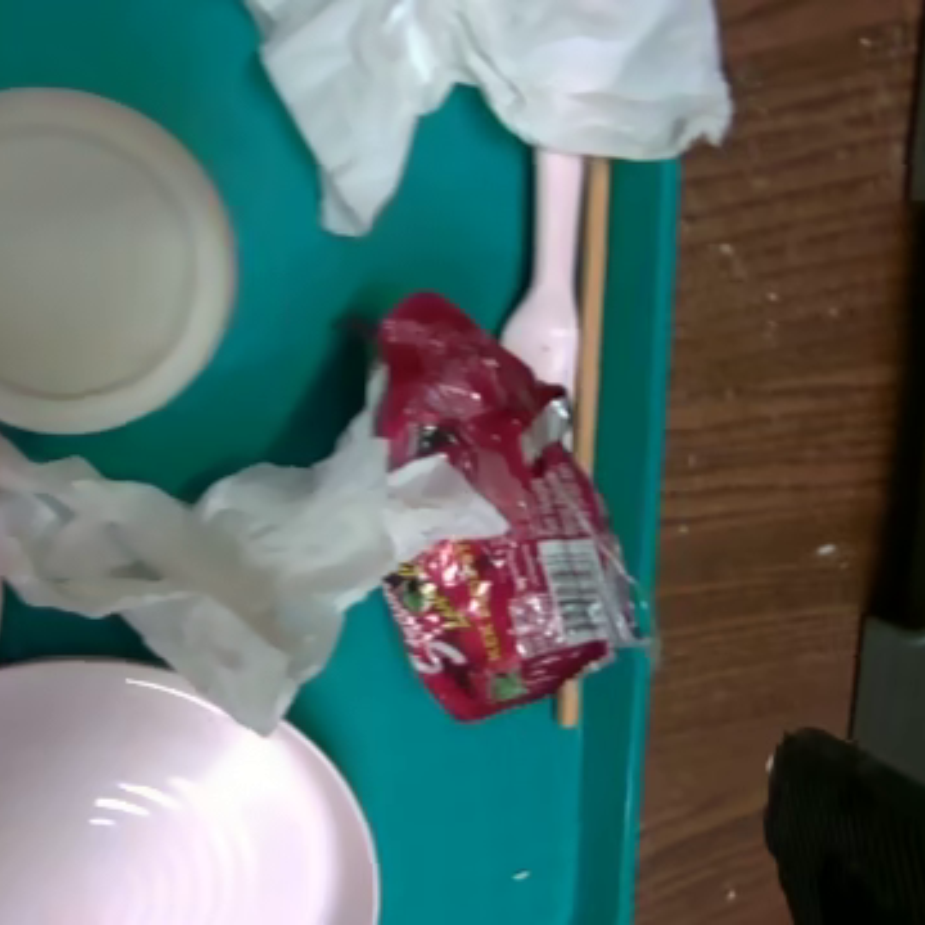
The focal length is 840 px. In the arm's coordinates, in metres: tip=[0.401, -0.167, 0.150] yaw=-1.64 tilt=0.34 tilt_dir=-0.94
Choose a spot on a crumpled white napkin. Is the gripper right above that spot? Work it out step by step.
Crumpled white napkin: pixel (224, 571)
Where the gripper would land: (242, 487)
Gap right in the picture: about -0.005 m
Gap up in the picture: about -0.022 m
Picture right, in the arm's axes = (cos(yaw), sin(yaw)) = (cos(-1.64), sin(-1.64)) = (-0.069, -0.998)
Picture up, in the arm's axes = (-sin(yaw), cos(yaw)) = (0.998, -0.069)
Move = gap right * picture right + gap up * picture up = -0.005 * (-0.069, -0.998) + (-0.022) * (0.998, -0.069) = (-0.022, 0.007) m
Target = tip + move = (0.401, -0.167) + (-0.022, 0.007) = (0.379, -0.160) m
Length of the move = sqrt((-0.022)^2 + 0.007^2) = 0.023 m
Lined up (within 0.02 m)? 0.023 >= 0.02, so no
